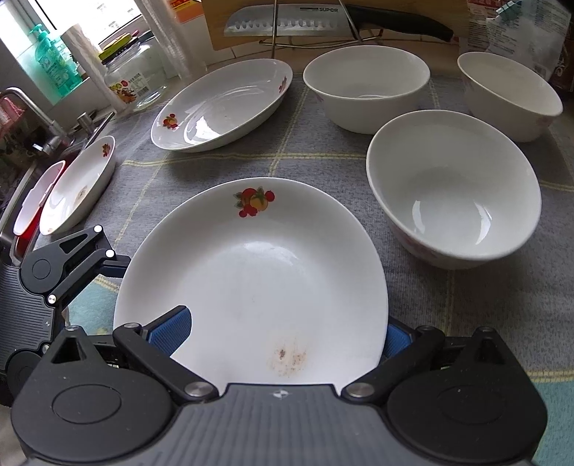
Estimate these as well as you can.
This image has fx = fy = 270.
the spot at (395, 52) camera distance ... 20.5 cm
the spot at (266, 104) camera distance ... 28.4 cm
the spot at (90, 135) camera distance ... 48.1 cm
